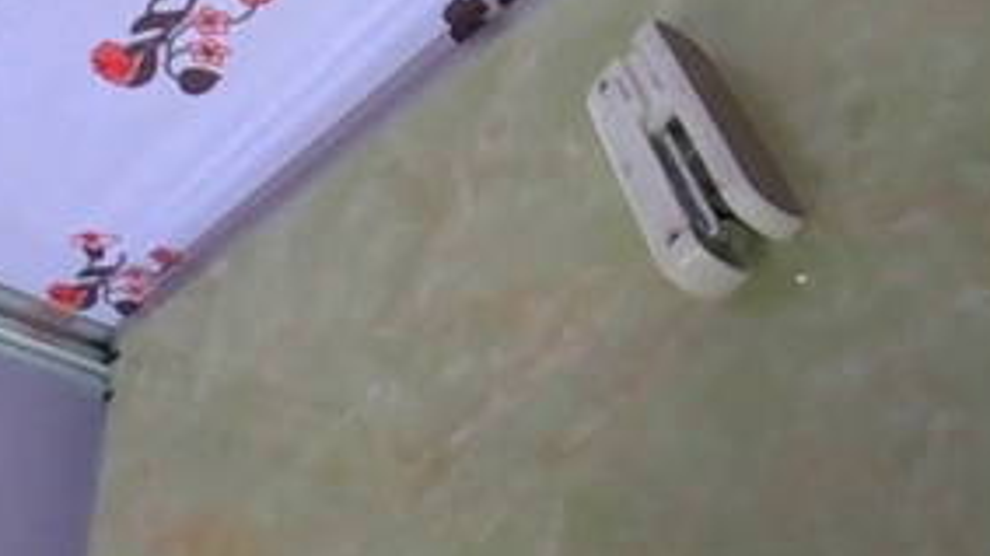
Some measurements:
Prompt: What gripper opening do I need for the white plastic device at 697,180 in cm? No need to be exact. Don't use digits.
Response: five centimetres

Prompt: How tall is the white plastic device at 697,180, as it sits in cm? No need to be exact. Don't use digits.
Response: three centimetres

